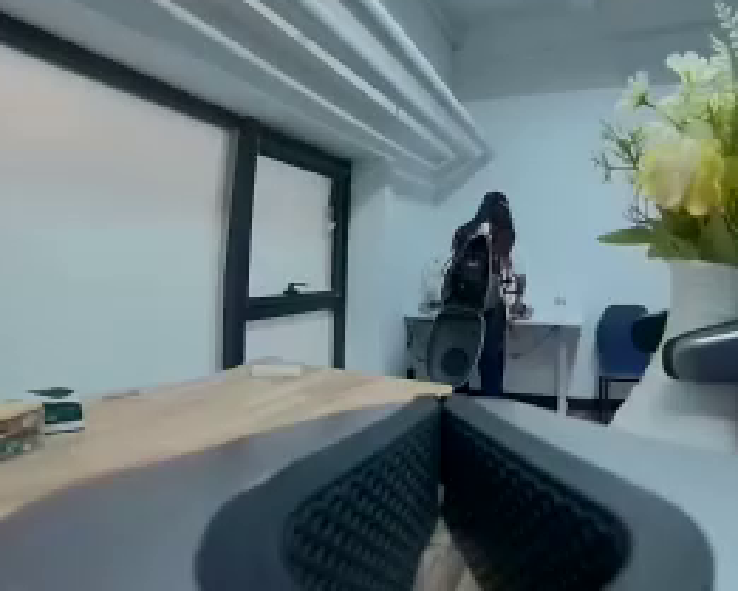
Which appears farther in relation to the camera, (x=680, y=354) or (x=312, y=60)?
(x=312, y=60)

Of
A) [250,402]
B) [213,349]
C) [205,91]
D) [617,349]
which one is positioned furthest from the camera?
[617,349]

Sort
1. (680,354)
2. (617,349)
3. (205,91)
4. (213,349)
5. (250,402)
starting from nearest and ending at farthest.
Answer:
1. (680,354)
2. (250,402)
3. (205,91)
4. (213,349)
5. (617,349)

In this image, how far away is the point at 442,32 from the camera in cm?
295.9

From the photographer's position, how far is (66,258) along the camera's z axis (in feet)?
4.21

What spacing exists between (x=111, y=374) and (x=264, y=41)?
1.36 metres

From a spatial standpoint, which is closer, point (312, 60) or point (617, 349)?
point (312, 60)

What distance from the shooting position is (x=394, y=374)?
2.83 m

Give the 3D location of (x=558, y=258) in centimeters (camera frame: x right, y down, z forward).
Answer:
(134.3, -22.3, 286.0)

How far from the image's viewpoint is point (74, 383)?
135.2 centimetres

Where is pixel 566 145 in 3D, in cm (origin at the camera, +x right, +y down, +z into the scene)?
(145.0, -105.9, 276.4)

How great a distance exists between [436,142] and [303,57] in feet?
4.52

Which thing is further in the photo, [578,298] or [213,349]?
[578,298]

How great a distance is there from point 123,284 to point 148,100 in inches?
26.77

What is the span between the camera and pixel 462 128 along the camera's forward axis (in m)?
2.38

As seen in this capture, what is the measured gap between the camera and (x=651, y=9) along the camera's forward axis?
91.42 inches

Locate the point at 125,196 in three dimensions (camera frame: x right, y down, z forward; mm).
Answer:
(-882, -316, 1434)

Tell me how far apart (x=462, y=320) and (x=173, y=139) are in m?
1.50

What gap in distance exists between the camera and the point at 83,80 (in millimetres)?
1200

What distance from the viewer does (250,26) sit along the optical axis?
1.36 meters

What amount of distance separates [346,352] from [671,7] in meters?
3.50

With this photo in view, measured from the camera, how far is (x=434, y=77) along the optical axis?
172.8 centimetres

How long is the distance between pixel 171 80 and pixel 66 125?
0.41 meters
